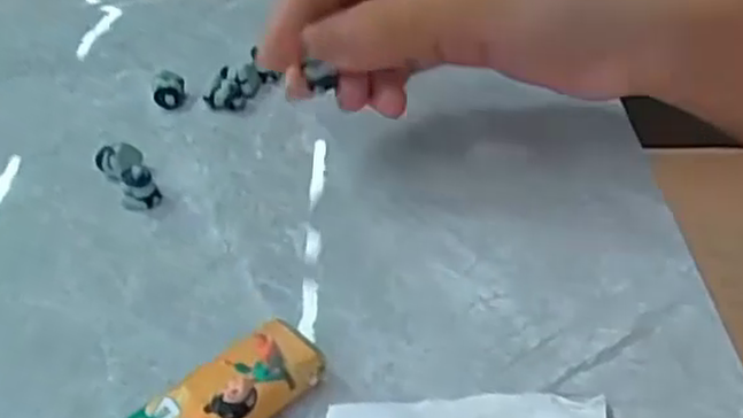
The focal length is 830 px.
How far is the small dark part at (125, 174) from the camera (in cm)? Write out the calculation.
Edges: (108, 144), (153, 208)
Real span ≈ 2.6 cm
Apparent span = √((153 − 108)² + (208 − 144)²) = 78 px
Distance from the camera = focal length × real span / apparent span = 830 × 2.6 / 78 = 27.7 cm
